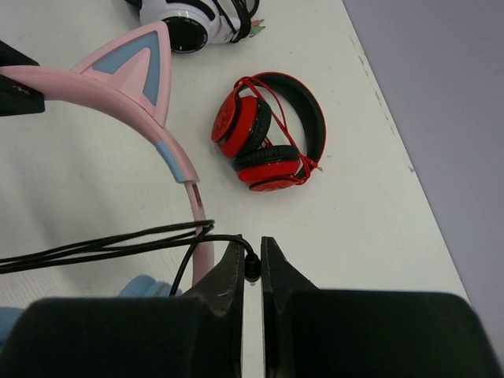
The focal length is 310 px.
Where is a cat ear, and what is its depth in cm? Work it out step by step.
Position in the image: (134, 62)
Opposite edges: (121, 92), (165, 23)
Apparent size = √((165 − 121)² + (92 − 23)²) = 82 px
Physical size ≈ 3.9 cm
Depth = focal length × physical size / apparent size = 310 × 3.9 / 82 = 14.7 cm
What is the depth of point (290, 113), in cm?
49.8
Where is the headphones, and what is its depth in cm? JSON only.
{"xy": [268, 167], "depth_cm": 38.1}
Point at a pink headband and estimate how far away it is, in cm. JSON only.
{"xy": [121, 82], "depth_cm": 15.0}
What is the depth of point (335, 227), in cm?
50.9
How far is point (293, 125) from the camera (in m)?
0.497
